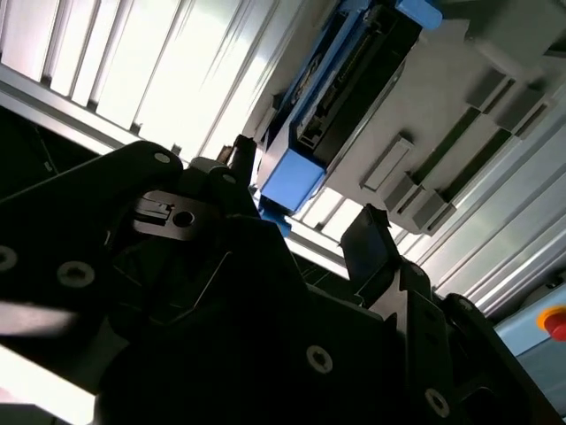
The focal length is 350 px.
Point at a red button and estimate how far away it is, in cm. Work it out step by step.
Location: (554, 323)
Edge pixels: (554, 313), (554, 339)
Apparent size = 339 - 313 = 26 px
True size ≈ 2.6 cm
Distance from the camera = focal length · true size / apparent size = 350 · 2.6 / 26 = 35.0 cm
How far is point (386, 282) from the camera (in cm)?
11.9
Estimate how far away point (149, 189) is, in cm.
9.2
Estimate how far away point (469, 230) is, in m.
0.360
